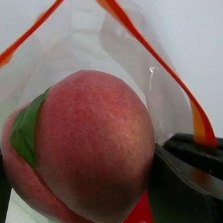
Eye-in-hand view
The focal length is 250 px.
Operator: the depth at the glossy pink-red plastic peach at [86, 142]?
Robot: 9.7 centimetres
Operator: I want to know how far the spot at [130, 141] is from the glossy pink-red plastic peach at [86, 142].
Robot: 1.7 centimetres
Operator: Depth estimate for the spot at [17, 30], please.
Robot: 25.8 centimetres
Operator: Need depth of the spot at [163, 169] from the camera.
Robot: 11.2 centimetres
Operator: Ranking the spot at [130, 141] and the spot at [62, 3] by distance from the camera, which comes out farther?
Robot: the spot at [62, 3]
